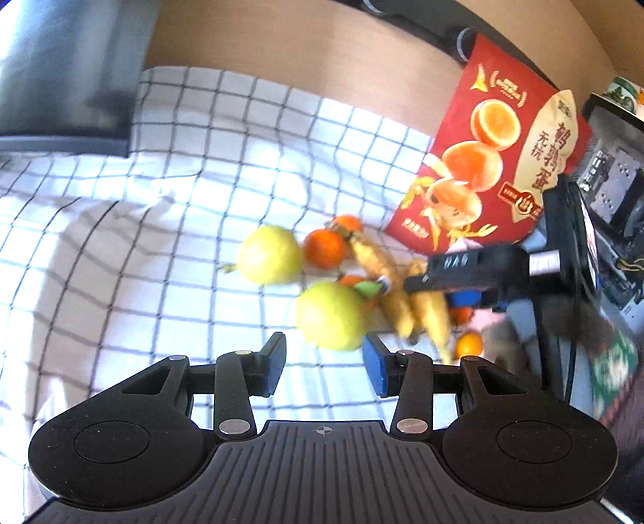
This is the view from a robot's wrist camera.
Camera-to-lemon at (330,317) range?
235 millimetres

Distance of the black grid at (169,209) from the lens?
310 millimetres

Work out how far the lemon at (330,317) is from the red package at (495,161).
324 millimetres

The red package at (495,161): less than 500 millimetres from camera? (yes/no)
yes

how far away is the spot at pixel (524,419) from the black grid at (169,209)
355 millimetres

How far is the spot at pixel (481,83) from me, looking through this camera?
305 millimetres

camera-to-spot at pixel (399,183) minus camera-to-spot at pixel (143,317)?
251 millimetres

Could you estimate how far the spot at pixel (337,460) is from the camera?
50 millimetres

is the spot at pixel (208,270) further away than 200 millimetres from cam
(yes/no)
yes

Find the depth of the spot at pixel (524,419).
54 millimetres

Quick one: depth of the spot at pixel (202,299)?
260 millimetres

